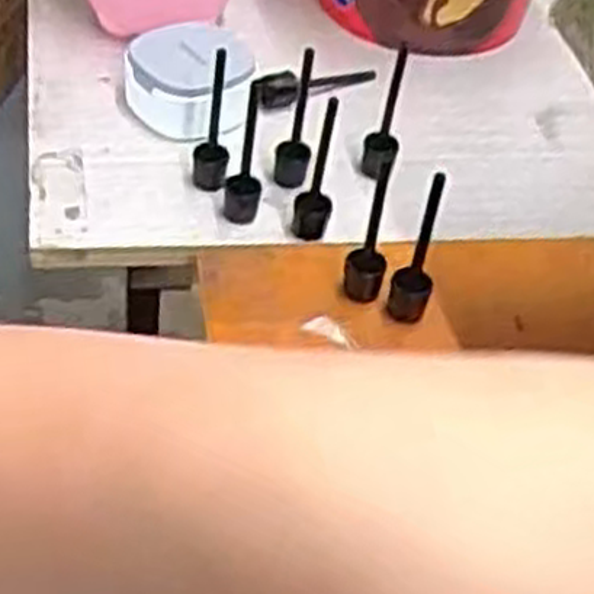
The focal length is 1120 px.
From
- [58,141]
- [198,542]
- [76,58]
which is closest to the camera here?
[198,542]

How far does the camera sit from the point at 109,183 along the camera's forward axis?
468 mm

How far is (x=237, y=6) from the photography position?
574mm

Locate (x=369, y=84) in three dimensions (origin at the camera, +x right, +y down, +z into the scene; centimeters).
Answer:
(3.4, -10.1, 53.9)

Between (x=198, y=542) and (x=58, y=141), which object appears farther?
(x=58, y=141)

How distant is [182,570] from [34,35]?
0.427 metres

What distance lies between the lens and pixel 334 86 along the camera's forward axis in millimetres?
531

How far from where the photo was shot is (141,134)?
0.488 metres

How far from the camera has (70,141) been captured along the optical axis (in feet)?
1.554

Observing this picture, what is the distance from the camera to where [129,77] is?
1.580ft

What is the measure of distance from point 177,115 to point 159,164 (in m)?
0.027

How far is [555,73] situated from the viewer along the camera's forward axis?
55.2 centimetres

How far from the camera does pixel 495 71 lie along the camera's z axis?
56.4 centimetres

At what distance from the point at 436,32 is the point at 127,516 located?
43.9 cm

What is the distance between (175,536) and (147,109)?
0.367 m

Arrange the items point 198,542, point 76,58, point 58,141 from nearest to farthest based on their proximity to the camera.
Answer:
point 198,542, point 58,141, point 76,58

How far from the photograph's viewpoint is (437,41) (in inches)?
21.82

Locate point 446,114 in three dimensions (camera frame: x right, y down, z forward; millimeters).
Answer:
(68, -85, 528)

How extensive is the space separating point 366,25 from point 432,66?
0.038 m

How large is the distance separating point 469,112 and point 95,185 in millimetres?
183

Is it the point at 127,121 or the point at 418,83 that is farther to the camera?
the point at 418,83

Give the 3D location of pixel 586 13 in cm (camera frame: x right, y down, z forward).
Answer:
(8.6, -8.5, 34.4)

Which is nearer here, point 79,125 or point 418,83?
point 79,125
